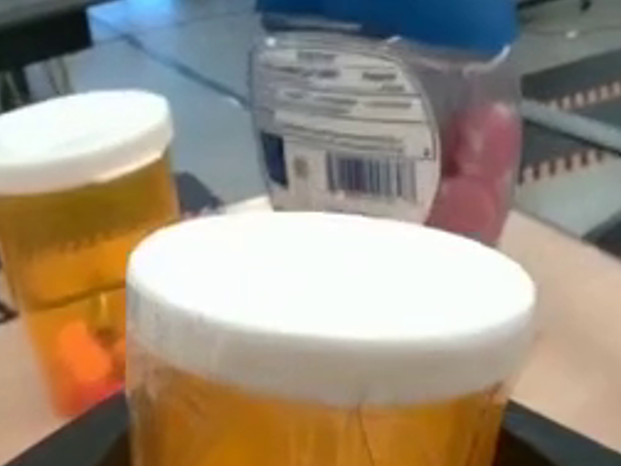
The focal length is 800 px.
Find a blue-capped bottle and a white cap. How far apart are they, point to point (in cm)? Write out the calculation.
Blue-capped bottle: at (383, 80), depth ~ 18.3 cm
White cap: at (338, 309), depth ~ 8.5 cm
Gap across the image ~ 5.5 cm
Depth gap = 18.3 - 8.5 = 9.8 cm
Straight-line distance = sqrt(gap across the image**2 + depth gap**2) = sqrt(5.5**2 + 9.8**2) = 11.2 cm
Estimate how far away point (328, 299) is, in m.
0.09
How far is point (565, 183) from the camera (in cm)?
264.7
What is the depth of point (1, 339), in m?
0.23
